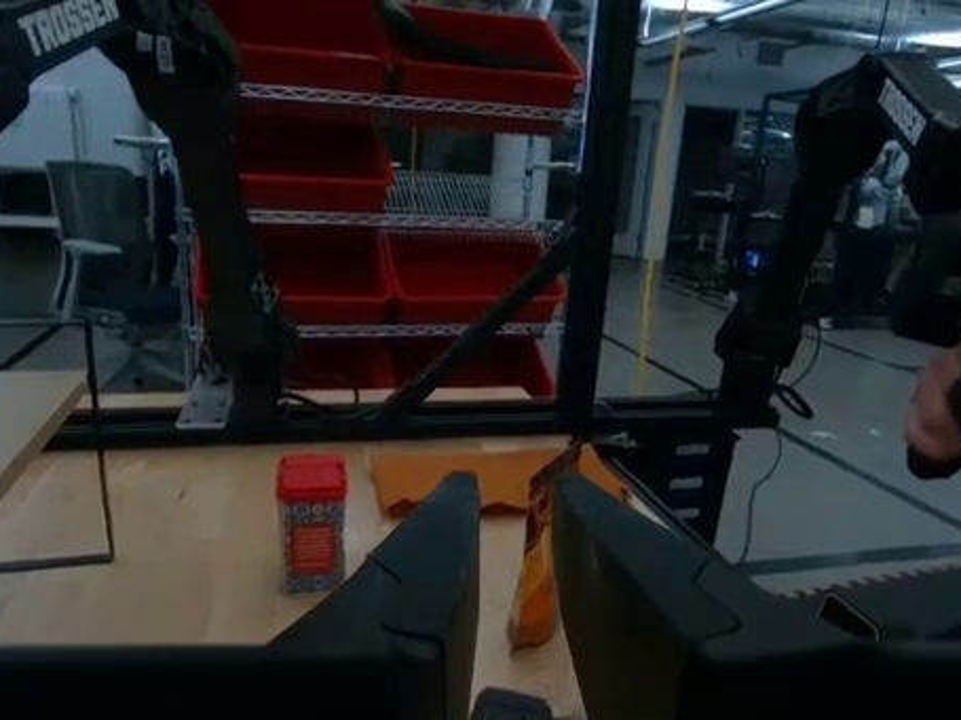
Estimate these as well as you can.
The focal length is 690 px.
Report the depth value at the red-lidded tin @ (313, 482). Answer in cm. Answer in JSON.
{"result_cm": 45.4}
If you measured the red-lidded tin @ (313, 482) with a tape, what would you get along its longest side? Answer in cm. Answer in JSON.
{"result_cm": 9.3}
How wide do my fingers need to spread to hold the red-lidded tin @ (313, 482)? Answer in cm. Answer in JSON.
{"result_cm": 4.1}
